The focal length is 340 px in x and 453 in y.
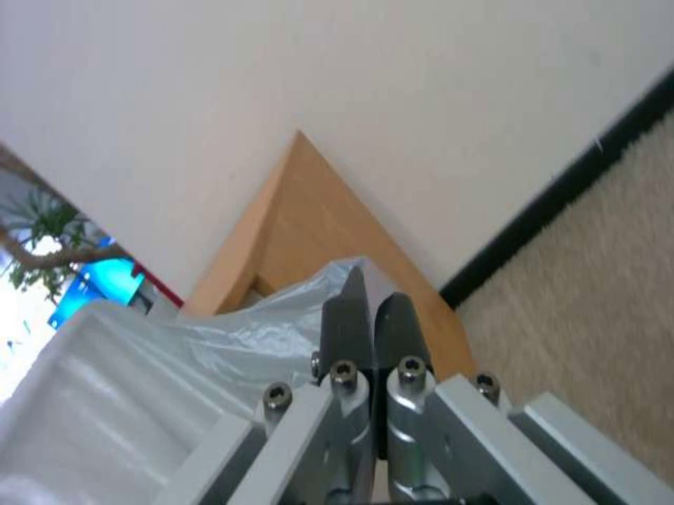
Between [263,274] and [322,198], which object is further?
[322,198]

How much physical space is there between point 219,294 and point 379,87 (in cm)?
40.5

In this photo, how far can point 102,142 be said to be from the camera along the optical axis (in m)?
0.646

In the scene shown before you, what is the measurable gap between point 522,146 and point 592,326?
0.265 meters

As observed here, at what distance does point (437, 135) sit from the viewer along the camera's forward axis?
63.1 cm

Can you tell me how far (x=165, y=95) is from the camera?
1.994ft

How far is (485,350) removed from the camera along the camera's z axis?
2.150ft

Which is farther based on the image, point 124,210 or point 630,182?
point 124,210

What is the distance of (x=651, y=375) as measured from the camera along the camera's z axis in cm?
43.9

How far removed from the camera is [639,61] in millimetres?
580

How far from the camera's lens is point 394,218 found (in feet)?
2.284

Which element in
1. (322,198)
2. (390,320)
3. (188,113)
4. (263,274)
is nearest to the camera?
(390,320)

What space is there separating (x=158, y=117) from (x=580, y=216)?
0.796m

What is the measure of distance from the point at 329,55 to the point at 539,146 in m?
0.409

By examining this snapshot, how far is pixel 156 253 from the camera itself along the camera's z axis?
0.741m

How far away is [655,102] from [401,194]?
0.457 meters

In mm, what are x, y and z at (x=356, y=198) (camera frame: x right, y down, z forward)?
(33, -77, 631)

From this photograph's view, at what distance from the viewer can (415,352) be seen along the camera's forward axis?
4.06 inches

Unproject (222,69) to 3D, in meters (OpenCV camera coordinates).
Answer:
(-0.200, -0.240, 0.590)

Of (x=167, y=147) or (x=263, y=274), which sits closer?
(x=263, y=274)

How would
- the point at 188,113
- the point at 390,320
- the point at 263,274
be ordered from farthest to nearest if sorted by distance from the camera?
the point at 188,113, the point at 263,274, the point at 390,320

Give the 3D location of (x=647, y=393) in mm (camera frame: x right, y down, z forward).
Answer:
(392, 132, 432)

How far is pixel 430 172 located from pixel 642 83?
37.5 cm
